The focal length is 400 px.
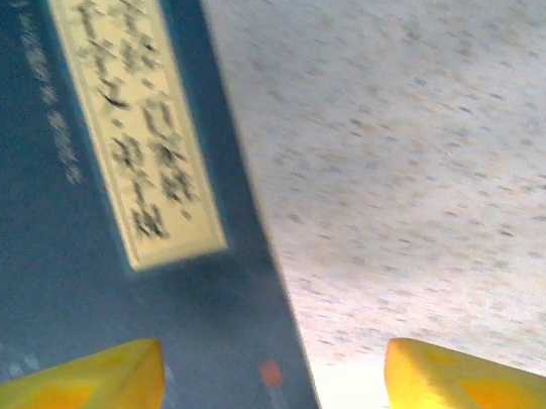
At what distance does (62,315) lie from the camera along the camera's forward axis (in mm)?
119

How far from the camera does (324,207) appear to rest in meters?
0.202

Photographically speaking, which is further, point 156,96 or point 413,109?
point 413,109

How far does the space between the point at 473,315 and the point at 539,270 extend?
1.23 inches

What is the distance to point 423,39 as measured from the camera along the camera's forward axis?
17.0cm

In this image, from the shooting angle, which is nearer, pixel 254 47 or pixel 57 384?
pixel 57 384

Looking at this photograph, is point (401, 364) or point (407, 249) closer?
point (401, 364)

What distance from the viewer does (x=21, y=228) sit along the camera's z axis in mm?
115

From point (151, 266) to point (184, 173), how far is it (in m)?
0.029

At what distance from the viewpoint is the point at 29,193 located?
11.3 centimetres

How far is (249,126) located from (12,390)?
0.180m

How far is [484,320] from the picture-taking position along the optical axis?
0.163 m

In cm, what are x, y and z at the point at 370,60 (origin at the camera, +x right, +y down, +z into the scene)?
(4.5, -6.6, 18.3)

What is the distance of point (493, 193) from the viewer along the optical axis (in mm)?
159

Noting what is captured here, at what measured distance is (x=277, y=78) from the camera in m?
0.213

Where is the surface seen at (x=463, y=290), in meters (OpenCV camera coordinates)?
(0.081, 0.036, 0.167)

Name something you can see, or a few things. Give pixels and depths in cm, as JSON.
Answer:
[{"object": "cream title label", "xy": [130, 117], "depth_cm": 11.0}]

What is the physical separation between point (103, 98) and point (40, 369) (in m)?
0.085
